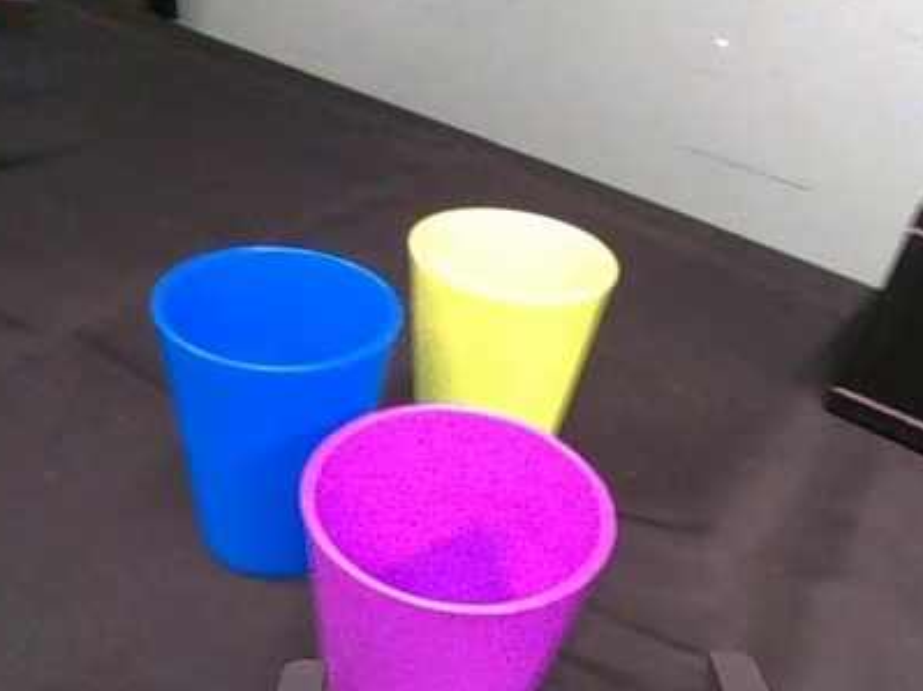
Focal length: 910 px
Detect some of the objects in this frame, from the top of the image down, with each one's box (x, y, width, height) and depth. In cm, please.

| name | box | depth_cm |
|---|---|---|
| yellow cup | [409, 208, 211, 224] | 25.6 |
| blue cup | [150, 245, 253, 333] | 27.9 |

